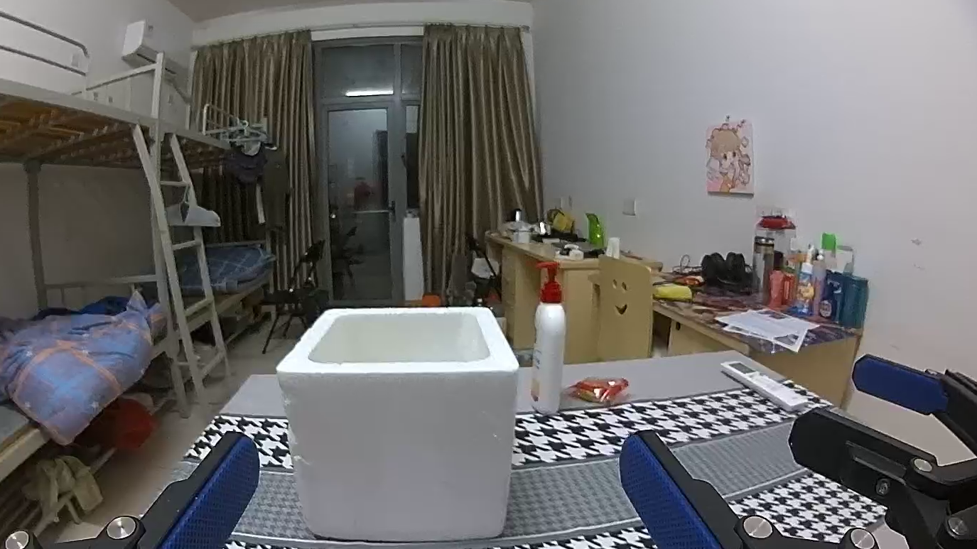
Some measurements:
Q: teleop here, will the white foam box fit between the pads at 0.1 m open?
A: No
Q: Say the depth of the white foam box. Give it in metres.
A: 0.300 m
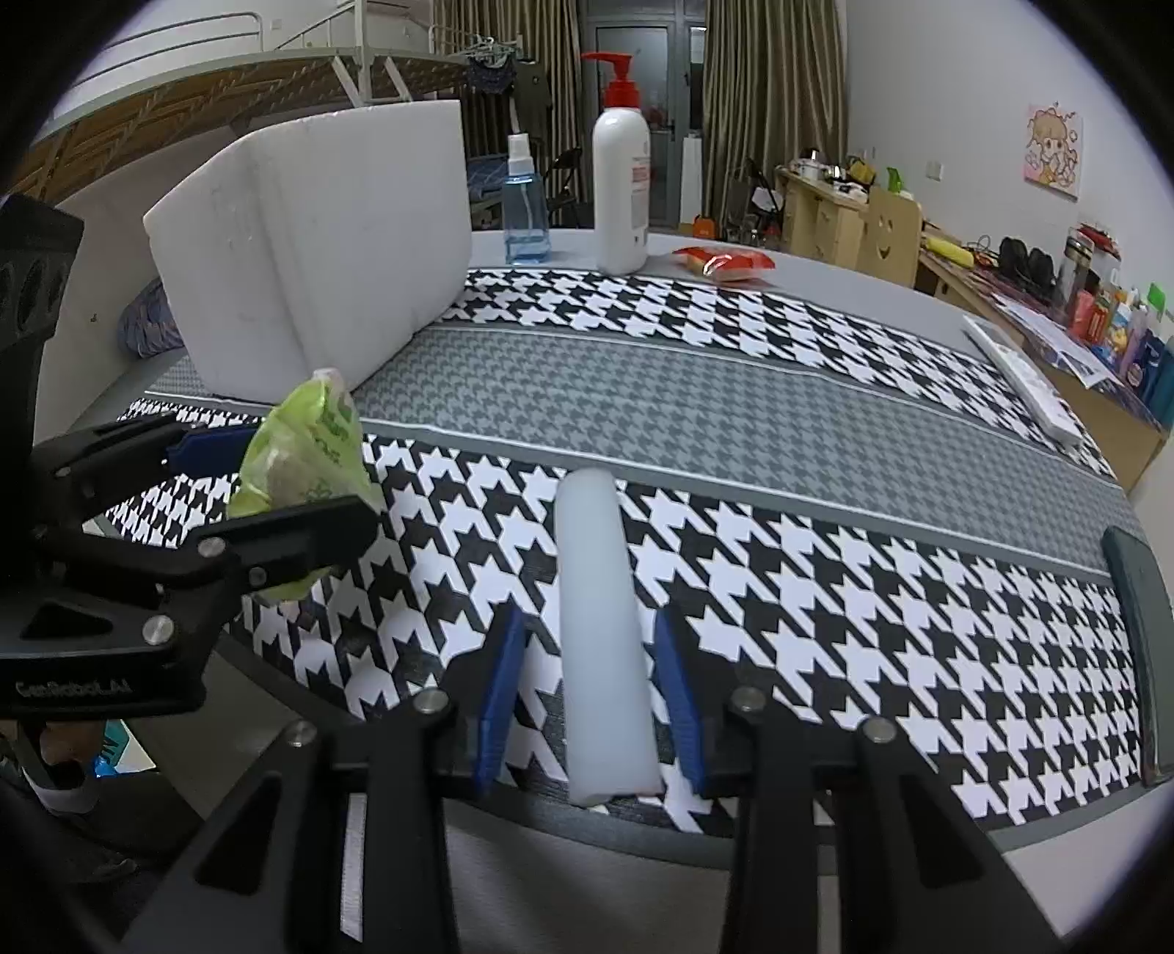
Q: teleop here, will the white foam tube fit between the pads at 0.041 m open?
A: Yes
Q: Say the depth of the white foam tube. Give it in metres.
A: 0.110 m
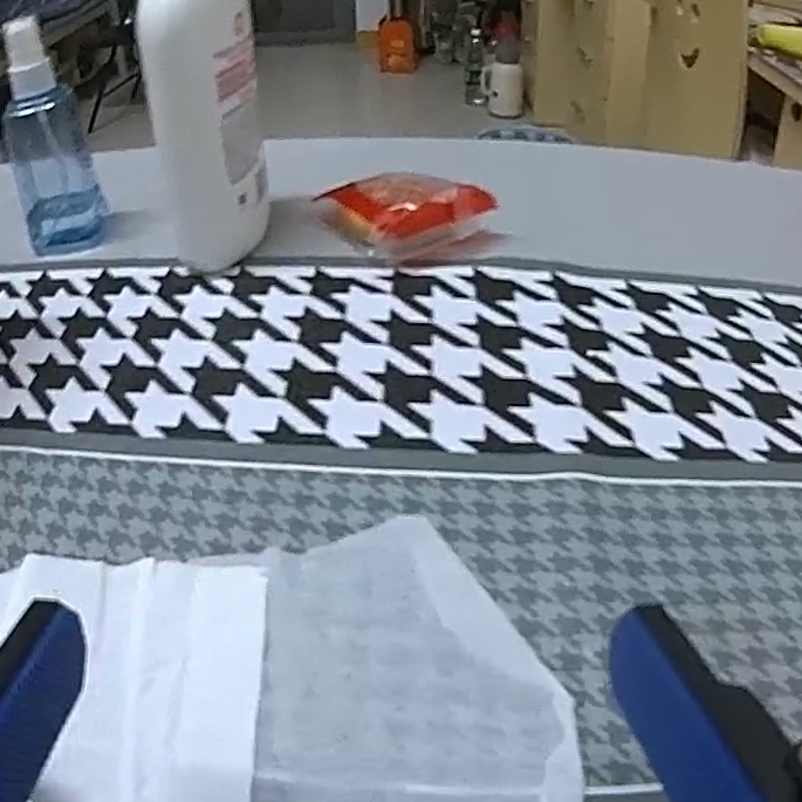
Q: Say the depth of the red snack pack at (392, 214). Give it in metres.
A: 0.322 m
